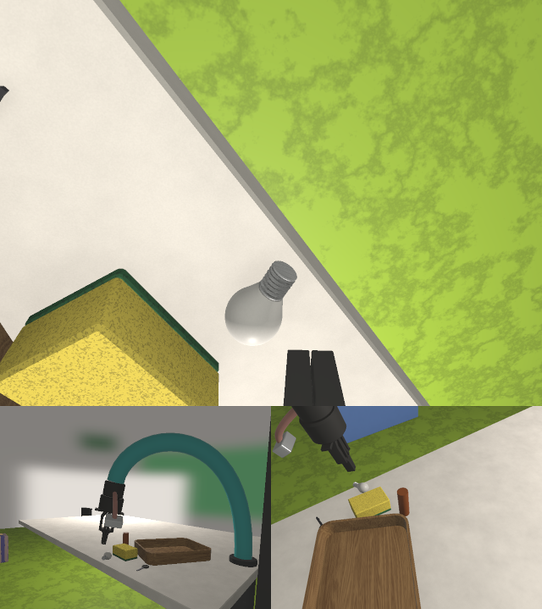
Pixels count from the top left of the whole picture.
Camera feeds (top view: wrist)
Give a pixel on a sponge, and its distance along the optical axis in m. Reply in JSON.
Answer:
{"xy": [106, 353], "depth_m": 0.149}

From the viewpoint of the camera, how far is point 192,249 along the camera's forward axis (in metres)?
0.176

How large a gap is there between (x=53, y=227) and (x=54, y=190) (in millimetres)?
18

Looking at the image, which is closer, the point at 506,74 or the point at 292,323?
the point at 292,323

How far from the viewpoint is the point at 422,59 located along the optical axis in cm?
76.9

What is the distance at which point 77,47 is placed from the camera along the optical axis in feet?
0.429

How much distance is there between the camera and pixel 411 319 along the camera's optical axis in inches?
45.33

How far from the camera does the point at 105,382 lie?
0.516 feet

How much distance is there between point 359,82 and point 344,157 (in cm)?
17.5

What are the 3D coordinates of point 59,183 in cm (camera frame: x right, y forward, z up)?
(-8.8, 15.3, 0.8)

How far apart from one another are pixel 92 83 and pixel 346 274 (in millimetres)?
970

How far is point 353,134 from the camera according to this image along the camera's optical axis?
0.833 meters

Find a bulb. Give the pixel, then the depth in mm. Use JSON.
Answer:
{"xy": [259, 306], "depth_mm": 168}

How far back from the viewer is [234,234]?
17.5 cm

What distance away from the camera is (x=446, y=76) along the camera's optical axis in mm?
792

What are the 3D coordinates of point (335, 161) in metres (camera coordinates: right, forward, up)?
(0.155, 0.859, 0.101)

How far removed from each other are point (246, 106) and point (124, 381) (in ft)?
2.232

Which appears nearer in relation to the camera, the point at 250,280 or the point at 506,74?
the point at 250,280
